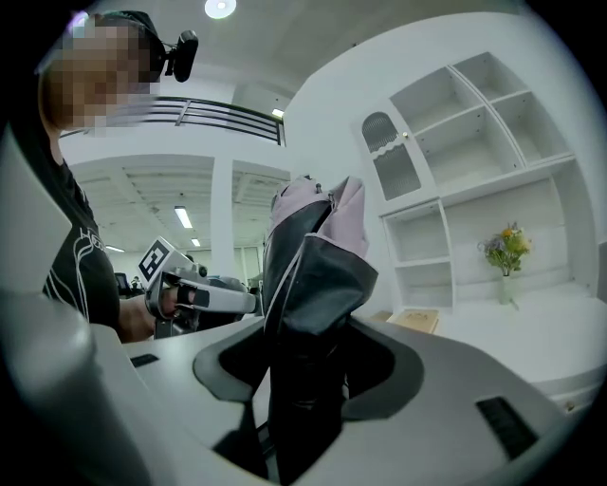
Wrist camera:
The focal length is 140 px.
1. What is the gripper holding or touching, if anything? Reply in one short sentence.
It seems to be holding a folded, floppy item in black and pale pink.
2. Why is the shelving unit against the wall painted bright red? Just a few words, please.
It's white, not red.
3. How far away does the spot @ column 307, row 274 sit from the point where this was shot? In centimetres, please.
8.0
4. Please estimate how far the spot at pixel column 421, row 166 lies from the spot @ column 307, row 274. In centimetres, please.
76.6
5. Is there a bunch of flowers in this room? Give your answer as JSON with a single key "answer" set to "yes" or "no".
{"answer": "yes"}
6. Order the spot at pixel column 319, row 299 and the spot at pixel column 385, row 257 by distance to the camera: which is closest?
spot at pixel column 319, row 299
